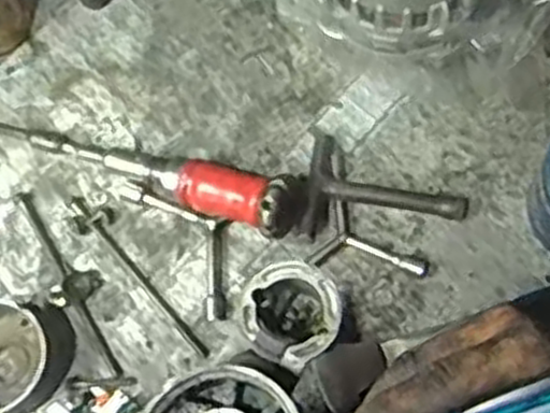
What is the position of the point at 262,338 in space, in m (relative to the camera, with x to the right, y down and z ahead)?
(-0.006, 0.068, 0.452)

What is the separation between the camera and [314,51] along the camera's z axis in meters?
0.74

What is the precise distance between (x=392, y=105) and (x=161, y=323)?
0.26 m

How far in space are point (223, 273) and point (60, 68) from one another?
234mm

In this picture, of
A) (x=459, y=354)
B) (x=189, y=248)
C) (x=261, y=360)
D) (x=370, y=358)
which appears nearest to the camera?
(x=459, y=354)

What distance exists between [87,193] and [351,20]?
0.26 m

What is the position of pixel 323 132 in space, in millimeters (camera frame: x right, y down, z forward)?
(41, -61, 714)

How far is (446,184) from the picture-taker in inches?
27.15

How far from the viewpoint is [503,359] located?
347mm

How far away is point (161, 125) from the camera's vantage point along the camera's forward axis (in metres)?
0.74

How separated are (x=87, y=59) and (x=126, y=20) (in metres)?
0.05

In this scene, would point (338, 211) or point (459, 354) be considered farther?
point (338, 211)

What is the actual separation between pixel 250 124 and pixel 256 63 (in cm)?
5.4

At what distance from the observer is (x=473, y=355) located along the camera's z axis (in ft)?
1.16

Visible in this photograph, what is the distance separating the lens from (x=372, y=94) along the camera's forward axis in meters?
0.72

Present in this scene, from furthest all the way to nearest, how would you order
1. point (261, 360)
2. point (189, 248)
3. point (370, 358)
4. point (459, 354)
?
point (189, 248) > point (370, 358) > point (261, 360) > point (459, 354)

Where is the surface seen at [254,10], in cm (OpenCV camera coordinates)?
(-1.7, -17.2, 75.9)

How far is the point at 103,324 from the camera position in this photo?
691 millimetres

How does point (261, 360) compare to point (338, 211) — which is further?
point (338, 211)

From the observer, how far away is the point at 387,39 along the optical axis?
62.0 centimetres

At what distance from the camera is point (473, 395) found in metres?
0.34

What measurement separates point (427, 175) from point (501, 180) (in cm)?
6.1

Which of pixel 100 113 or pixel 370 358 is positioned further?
pixel 100 113
